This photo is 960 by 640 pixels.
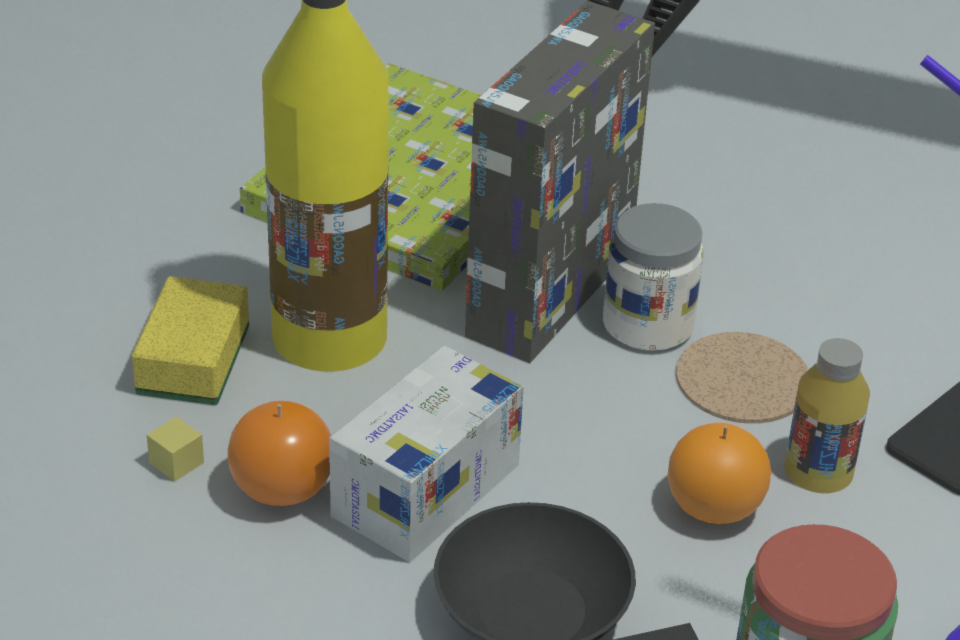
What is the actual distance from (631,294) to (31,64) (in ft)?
2.110

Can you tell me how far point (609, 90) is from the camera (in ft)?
4.928

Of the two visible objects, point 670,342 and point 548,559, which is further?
point 670,342

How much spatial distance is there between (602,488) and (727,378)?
154 mm

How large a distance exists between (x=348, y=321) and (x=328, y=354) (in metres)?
0.033

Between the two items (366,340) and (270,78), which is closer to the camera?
(270,78)

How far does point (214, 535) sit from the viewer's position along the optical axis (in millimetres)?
1406

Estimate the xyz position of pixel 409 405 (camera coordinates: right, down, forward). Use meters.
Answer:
(-0.048, 0.058, 1.403)

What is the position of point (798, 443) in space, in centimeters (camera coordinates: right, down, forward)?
(22.3, 8.7, 144.4)

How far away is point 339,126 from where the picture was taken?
1405 millimetres

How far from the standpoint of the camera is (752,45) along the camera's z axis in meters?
1.923

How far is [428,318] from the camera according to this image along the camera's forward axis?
1595mm

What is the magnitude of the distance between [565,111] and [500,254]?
0.127m

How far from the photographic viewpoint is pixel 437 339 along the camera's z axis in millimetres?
1576

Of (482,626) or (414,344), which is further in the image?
(414,344)

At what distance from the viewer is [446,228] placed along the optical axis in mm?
1643

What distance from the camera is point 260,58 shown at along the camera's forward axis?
1878mm
